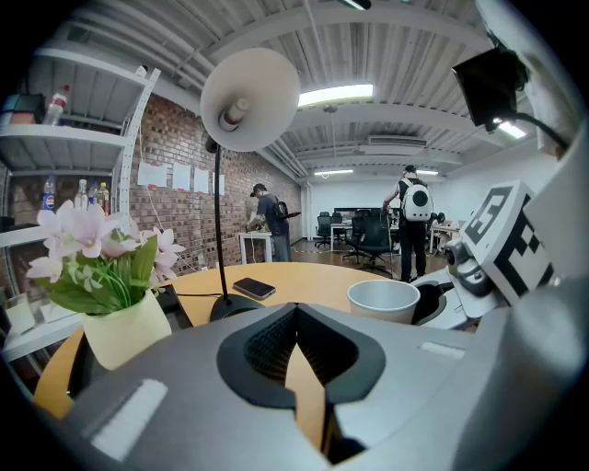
Q: How far is the point at [254, 209] away from the point at [324, 231], in metres?
A: 2.62
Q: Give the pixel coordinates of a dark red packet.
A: no dark red packet visible
Q: Estimate how far from the lens the point at [394, 235] is. In metres, please.
A: 3.17
Q: Please compute the straight-line distance between the dark phone near [255, 288] and the point at [298, 234]. In metres, please.
A: 4.96
